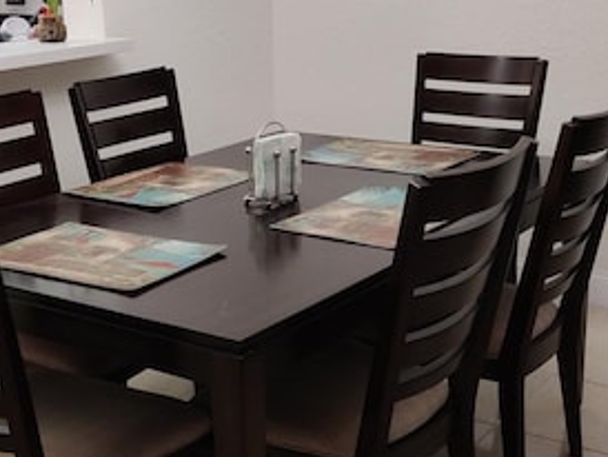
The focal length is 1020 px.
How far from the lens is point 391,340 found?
178 centimetres

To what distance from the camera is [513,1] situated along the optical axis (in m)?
3.75

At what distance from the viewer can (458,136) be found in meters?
3.25

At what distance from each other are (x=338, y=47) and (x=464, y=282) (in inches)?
96.2

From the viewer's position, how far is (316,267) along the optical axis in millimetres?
1909

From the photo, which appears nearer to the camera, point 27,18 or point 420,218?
point 420,218

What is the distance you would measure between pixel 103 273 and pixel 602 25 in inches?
92.9

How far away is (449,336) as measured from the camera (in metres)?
1.94

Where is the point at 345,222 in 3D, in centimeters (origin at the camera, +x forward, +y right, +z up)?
(218, 8, 1)

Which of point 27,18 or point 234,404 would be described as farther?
point 27,18

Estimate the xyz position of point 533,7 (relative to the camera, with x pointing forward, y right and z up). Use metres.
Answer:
(3.72, 0.81, 0.78)

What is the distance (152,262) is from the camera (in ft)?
6.29

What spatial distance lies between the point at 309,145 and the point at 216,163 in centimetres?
31

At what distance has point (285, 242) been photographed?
6.76ft

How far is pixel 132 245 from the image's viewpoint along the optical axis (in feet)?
6.67

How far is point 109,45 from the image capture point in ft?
11.0

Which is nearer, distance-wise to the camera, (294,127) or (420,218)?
(420,218)

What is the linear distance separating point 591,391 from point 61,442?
72.5 inches

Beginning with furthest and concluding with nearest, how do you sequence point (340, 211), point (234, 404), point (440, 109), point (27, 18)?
point (27, 18) → point (440, 109) → point (340, 211) → point (234, 404)

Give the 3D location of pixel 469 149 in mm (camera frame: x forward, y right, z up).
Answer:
(2907, 457, 220)

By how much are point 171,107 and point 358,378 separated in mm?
1252

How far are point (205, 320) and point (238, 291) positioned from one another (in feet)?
0.47

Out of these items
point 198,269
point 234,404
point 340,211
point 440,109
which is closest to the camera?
point 234,404
